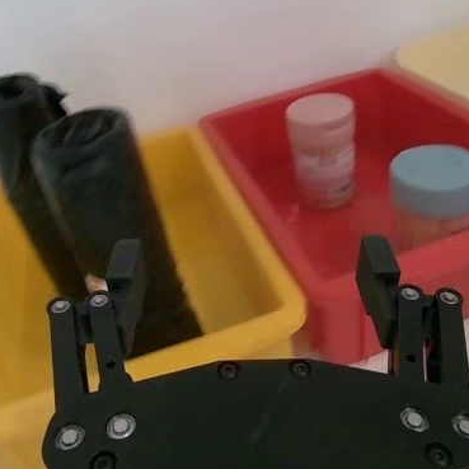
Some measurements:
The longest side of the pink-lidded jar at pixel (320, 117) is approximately 9 centimeters.
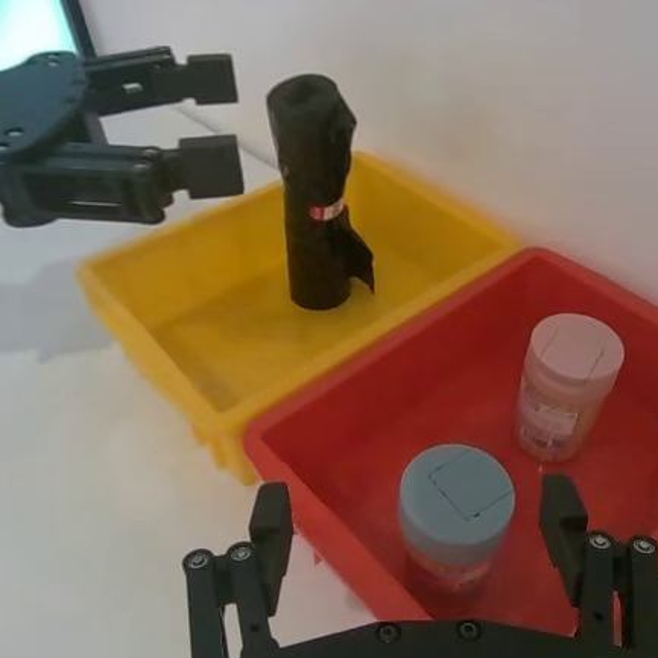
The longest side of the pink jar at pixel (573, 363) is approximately 9 centimeters.
